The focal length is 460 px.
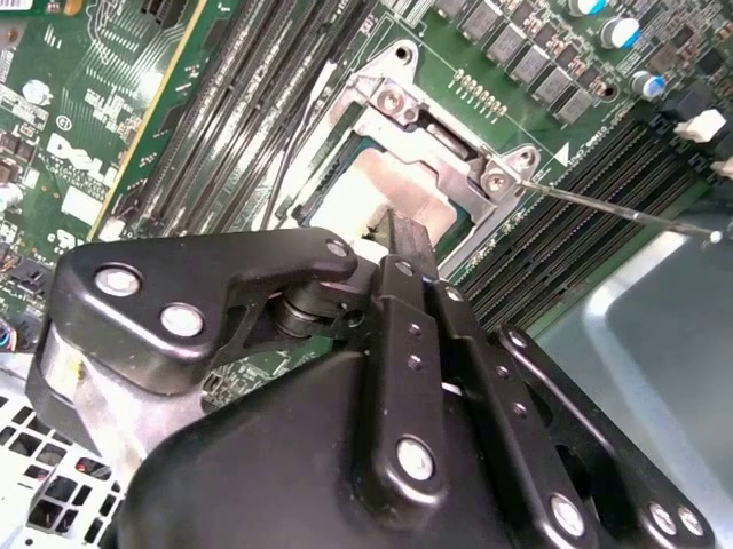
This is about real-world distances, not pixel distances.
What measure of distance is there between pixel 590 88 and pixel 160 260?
142 millimetres

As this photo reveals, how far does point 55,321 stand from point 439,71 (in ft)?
0.421

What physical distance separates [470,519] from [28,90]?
18.3 cm

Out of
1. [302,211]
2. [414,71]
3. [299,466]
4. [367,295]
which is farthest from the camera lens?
[302,211]

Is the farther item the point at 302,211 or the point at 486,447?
the point at 302,211

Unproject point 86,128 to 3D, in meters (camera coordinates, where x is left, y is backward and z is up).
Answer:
(0.098, -0.159, 0.051)

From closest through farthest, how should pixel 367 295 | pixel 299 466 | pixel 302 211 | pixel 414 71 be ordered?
1. pixel 299 466
2. pixel 367 295
3. pixel 414 71
4. pixel 302 211

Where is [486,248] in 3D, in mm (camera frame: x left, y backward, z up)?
(-47, -177, 9)

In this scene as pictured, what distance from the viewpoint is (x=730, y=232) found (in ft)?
0.497

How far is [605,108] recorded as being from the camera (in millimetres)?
151

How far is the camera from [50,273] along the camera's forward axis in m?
0.189

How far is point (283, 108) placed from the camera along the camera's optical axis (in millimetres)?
151

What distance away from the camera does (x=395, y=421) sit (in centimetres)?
6.7

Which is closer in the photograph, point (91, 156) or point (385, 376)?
point (385, 376)

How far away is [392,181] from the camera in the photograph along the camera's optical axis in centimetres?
15.9

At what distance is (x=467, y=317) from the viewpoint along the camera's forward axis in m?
0.117

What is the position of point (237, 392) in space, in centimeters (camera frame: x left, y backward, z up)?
(6.3, -22.4, -6.0)

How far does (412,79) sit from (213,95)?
6.5 cm

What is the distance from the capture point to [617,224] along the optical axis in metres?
0.172

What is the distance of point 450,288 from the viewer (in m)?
0.130

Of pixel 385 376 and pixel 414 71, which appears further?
pixel 414 71

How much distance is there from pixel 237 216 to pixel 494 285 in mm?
105
